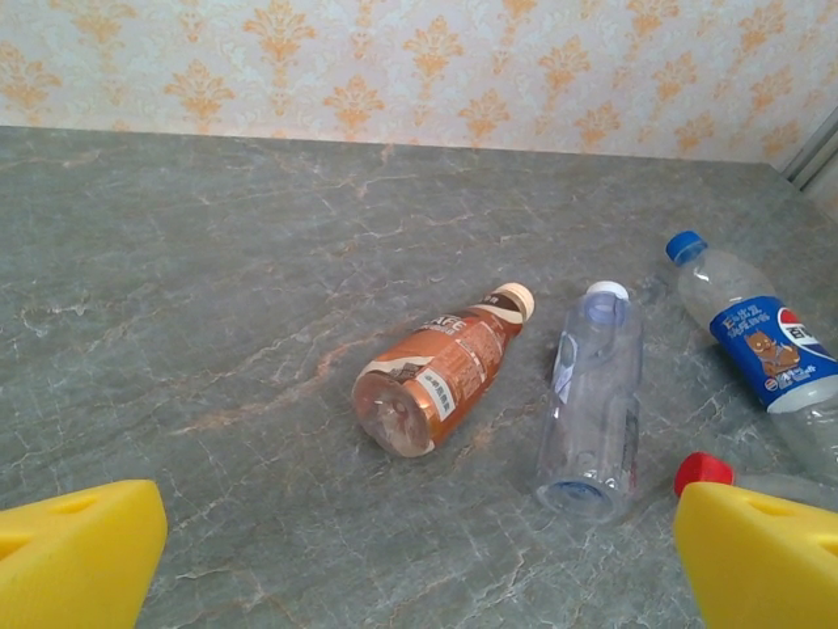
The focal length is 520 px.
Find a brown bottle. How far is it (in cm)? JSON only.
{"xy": [420, 387], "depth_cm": 26.9}
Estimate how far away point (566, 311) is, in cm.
42.5
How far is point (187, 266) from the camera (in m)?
0.376
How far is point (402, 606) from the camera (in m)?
0.258
